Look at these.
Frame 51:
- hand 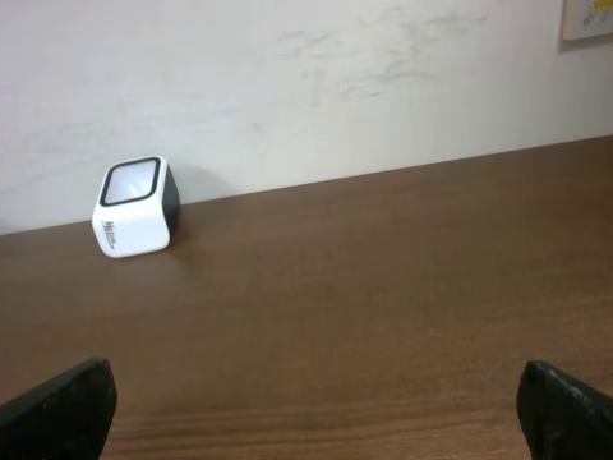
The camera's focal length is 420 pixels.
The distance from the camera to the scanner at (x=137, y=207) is 51.4 centimeters.
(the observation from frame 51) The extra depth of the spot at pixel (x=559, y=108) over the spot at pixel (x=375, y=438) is 32.0 centimeters.
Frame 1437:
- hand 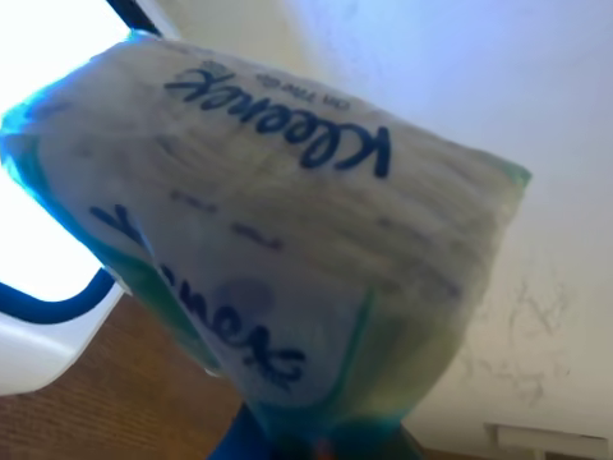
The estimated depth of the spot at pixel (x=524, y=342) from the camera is 33.0 centimeters.
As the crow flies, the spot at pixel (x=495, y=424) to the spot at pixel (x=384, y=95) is 51.1 centimeters.
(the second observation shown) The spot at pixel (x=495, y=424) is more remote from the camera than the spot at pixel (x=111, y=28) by 41.2 centimeters.
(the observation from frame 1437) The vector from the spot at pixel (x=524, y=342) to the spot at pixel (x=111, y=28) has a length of 34.7 centimeters.
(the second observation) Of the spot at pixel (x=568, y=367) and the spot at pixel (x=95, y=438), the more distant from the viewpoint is the spot at pixel (x=568, y=367).
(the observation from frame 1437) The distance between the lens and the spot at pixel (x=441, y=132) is 18.7 centimeters.
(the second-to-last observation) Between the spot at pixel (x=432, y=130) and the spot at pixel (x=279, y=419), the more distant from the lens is the spot at pixel (x=432, y=130).
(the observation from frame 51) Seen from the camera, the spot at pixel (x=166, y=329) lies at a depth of 39.9 centimeters.
